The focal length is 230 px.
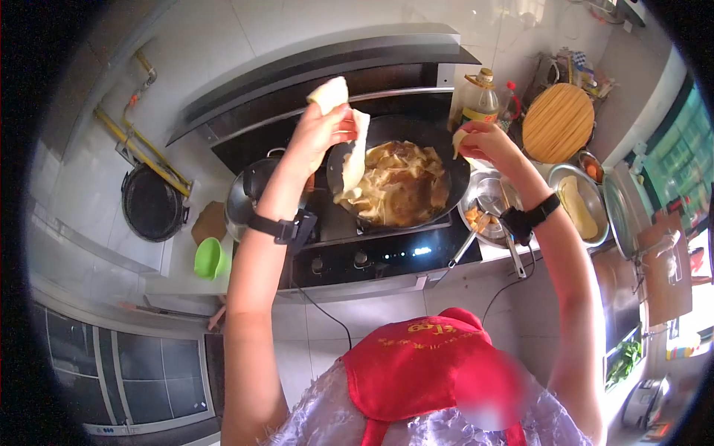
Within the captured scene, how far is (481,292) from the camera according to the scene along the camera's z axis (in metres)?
1.31

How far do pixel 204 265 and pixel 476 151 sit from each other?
91.8cm

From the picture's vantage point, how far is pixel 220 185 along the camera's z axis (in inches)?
32.84

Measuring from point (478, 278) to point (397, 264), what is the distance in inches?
33.07

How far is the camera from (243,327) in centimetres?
23.5

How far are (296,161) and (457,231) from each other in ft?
1.90

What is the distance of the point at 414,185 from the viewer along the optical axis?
674 millimetres

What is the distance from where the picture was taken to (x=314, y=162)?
30.6cm

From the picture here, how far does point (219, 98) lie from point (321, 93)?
1.294 feet

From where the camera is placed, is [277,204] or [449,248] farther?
[449,248]

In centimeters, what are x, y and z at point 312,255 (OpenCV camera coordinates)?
(-19.7, 6.9, 67.9)

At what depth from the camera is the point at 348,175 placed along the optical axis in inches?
15.40

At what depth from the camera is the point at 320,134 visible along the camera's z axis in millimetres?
288

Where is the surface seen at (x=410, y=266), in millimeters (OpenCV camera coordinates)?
(108, 105, 714)

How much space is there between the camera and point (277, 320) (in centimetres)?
146.5

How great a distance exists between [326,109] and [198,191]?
0.90 meters

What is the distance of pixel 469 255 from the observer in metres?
0.66

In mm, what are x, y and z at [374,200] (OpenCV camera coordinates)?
(-5, -97, 666)

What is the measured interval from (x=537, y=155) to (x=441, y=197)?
0.50 m
